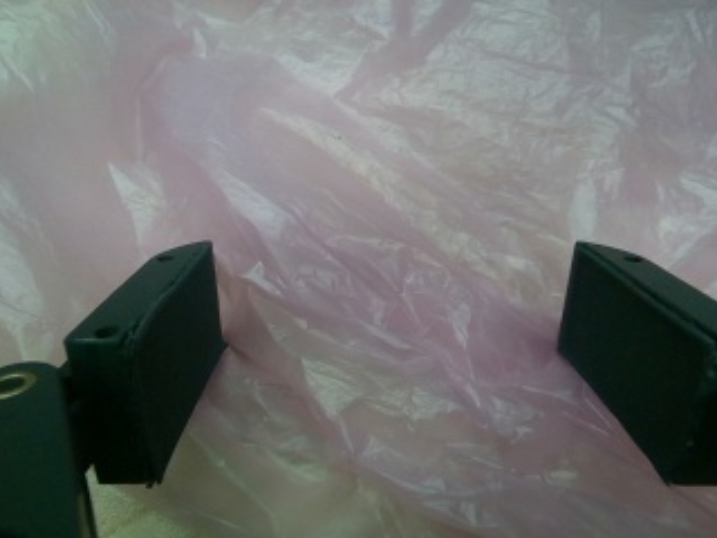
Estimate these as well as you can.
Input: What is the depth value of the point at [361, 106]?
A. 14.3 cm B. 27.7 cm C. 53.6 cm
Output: A. 14.3 cm
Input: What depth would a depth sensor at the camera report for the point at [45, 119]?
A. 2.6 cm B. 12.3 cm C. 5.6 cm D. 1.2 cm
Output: B. 12.3 cm
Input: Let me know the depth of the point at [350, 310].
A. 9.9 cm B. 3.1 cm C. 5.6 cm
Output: A. 9.9 cm
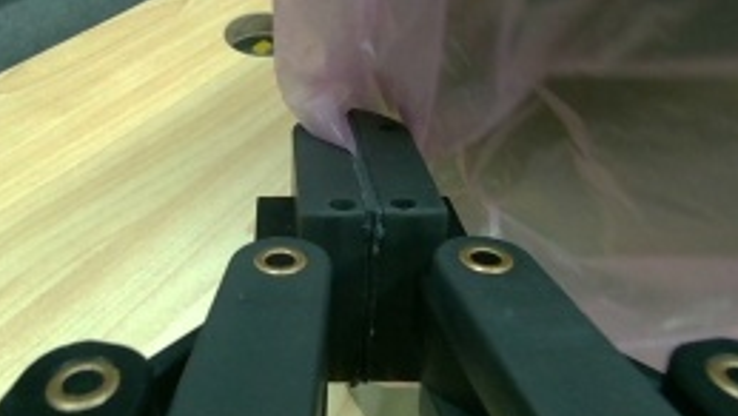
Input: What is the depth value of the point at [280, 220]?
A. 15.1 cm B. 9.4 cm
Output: B. 9.4 cm
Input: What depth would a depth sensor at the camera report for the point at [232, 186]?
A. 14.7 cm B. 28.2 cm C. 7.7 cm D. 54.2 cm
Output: B. 28.2 cm
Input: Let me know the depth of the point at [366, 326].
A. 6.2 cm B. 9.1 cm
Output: B. 9.1 cm
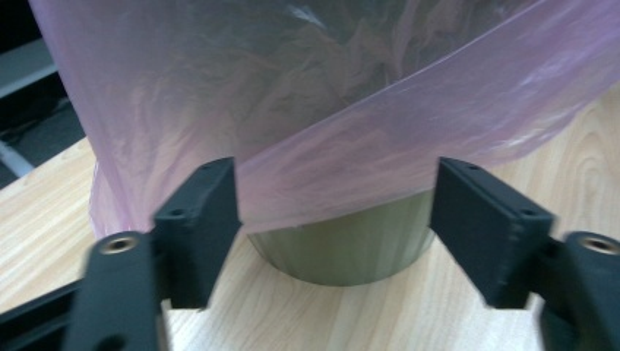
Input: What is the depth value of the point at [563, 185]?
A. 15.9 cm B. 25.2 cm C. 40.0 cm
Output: B. 25.2 cm
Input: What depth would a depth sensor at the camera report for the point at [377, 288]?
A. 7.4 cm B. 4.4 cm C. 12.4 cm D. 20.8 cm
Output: D. 20.8 cm
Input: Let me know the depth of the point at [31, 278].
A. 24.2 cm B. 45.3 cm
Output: A. 24.2 cm
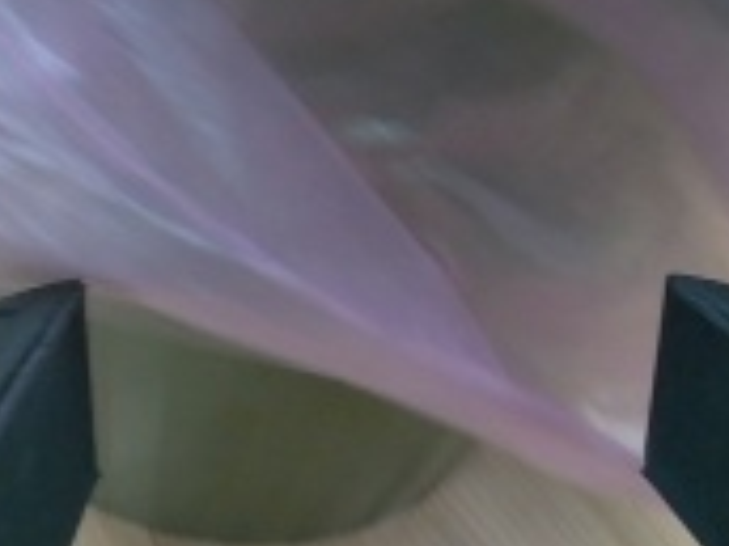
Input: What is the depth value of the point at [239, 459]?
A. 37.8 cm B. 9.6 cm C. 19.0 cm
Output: C. 19.0 cm
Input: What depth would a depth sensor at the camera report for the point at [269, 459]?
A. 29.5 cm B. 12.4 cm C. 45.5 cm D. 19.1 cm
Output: D. 19.1 cm
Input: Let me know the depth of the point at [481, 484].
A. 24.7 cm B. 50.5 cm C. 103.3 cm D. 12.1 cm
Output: A. 24.7 cm
